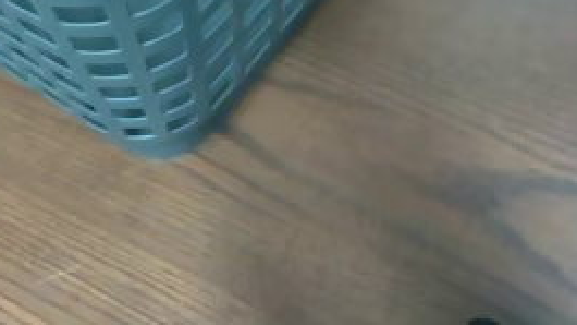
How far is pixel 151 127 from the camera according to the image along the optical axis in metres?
0.379

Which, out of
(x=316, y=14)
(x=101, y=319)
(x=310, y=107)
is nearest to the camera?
(x=101, y=319)

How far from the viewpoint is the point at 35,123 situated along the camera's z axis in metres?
0.455

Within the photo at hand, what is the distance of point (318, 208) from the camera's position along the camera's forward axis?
42.2cm

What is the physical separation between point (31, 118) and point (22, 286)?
0.387 ft

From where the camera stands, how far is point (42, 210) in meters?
0.424

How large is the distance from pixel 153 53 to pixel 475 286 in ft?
0.689

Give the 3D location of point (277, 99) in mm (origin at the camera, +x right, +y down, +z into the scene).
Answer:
(-9, -41, 458)

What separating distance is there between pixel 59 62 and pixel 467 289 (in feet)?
0.790

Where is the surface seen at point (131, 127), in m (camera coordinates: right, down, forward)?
(-0.086, -0.019, 0.379)

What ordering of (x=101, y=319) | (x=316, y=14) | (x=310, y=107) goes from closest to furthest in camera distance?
(x=101, y=319) < (x=310, y=107) < (x=316, y=14)

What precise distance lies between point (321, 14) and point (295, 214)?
15.0cm

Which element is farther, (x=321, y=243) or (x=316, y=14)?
(x=316, y=14)

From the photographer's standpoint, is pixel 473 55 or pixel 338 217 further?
pixel 473 55

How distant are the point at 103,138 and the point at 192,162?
0.063 metres

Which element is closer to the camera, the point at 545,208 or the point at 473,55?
the point at 545,208

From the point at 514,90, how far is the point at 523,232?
0.301 feet

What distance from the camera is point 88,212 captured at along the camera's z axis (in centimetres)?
42.3

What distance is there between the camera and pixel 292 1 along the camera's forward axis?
420 mm

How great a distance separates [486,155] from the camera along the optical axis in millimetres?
435

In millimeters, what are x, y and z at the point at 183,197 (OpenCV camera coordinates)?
(-64, 21, 427)

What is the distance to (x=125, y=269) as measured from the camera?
40.6 centimetres

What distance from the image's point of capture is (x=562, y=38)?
0.474 m
